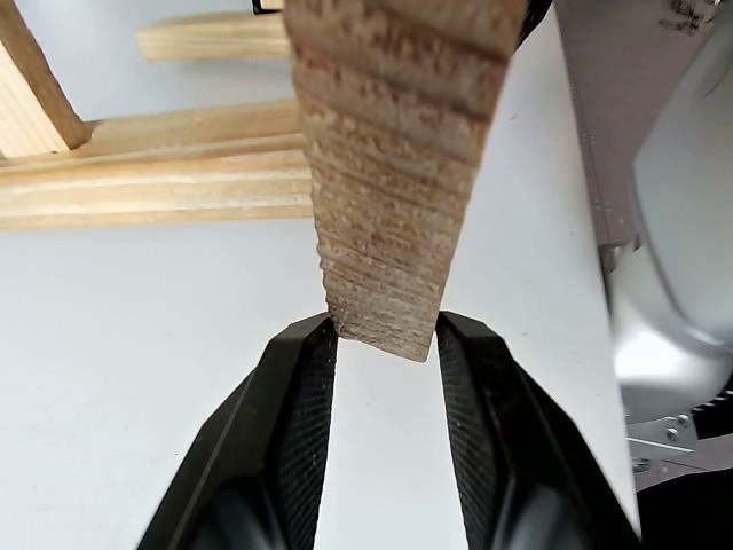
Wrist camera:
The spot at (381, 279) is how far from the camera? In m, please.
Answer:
0.079 metres
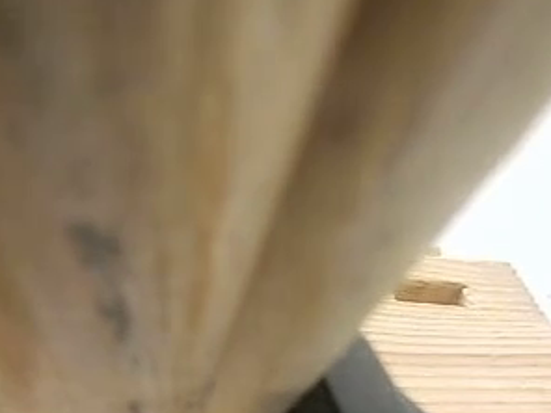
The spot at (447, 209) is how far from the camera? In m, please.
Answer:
0.057 metres
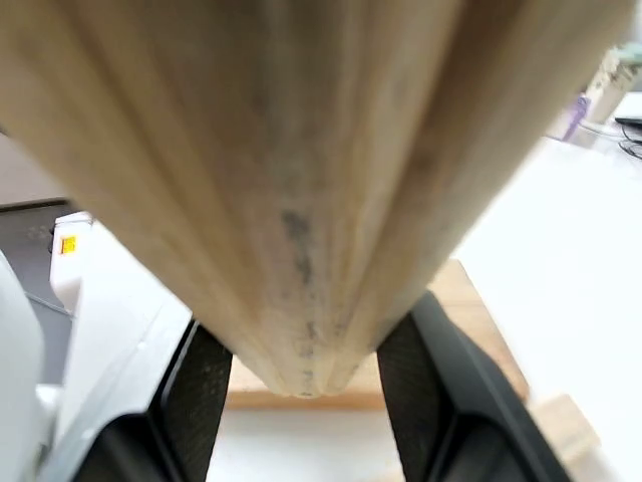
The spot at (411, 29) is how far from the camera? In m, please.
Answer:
0.031 metres
